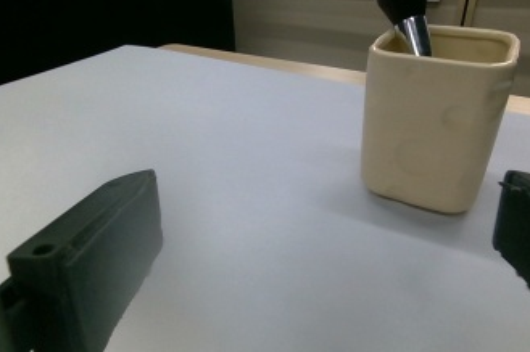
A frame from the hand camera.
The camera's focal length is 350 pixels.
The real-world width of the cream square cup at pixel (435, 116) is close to 78 millimetres.
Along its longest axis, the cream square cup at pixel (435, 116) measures 130 millimetres.
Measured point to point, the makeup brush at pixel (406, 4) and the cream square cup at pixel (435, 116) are 83 millimetres apart.
